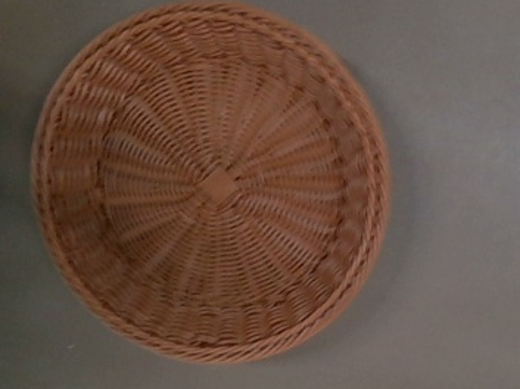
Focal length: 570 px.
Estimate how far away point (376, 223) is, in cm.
47.8
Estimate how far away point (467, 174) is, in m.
0.510
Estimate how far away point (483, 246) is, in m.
0.523
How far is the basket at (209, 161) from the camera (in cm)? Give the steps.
True span ≈ 29.8 cm
Edges: (211, 3), (211, 361)
Apparent span = 361 − 3 = 358 px
Distance = focal length × true span ÷ apparent span = 570 × 29.8 ÷ 358 = 47.4 cm
